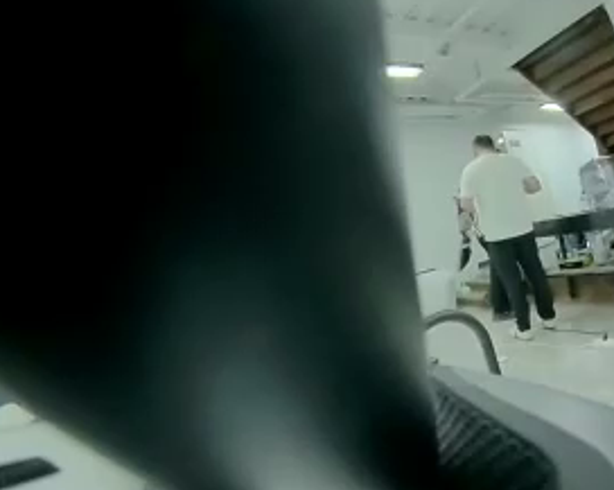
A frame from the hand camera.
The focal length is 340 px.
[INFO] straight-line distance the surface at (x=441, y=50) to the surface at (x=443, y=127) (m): 1.981
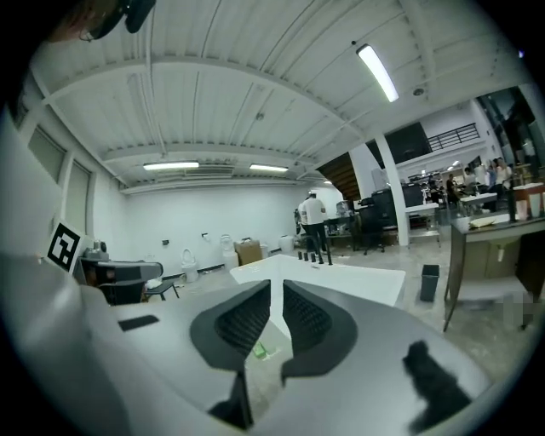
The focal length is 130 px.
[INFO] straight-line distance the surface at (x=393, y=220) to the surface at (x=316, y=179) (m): 3.526
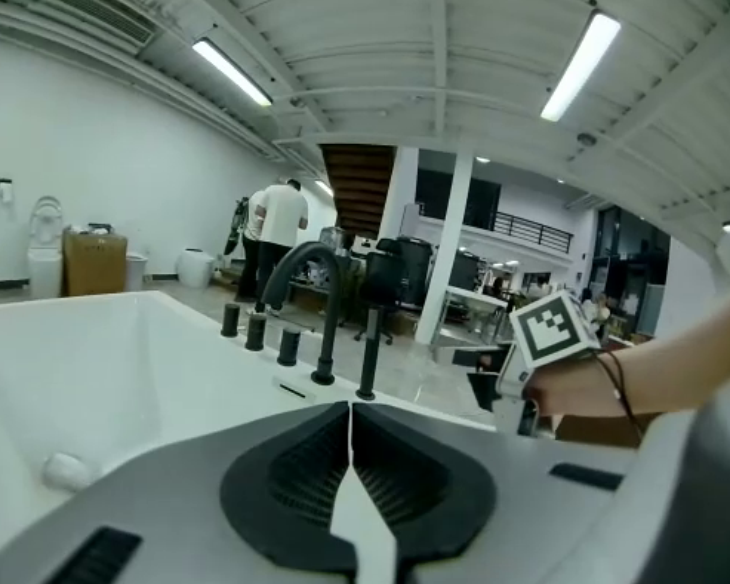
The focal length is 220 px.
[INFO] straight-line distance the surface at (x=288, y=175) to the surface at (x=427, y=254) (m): 3.851
